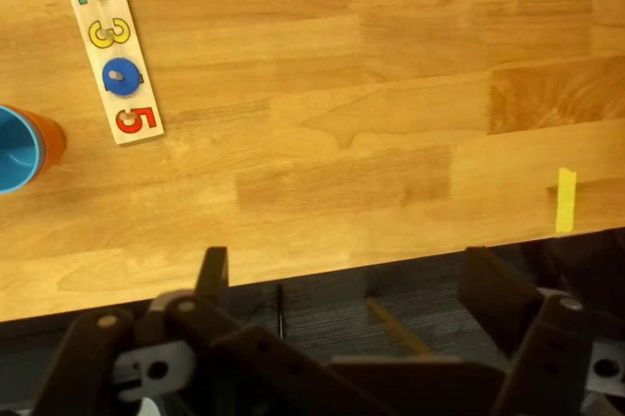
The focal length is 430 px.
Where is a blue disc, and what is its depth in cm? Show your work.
Location: (119, 67)
Endpoints: (106, 63), (134, 90)
Size in pixels = √((134 − 106)² + (90 − 63)²) = 39 px
Actual size ≈ 3.9 cm
Distance = focal length × actual size ÷ size in pixels = 430 × 3.9 ÷ 39 = 43.0 cm
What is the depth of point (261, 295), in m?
1.46
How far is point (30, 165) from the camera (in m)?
0.46
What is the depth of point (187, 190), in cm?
50.5
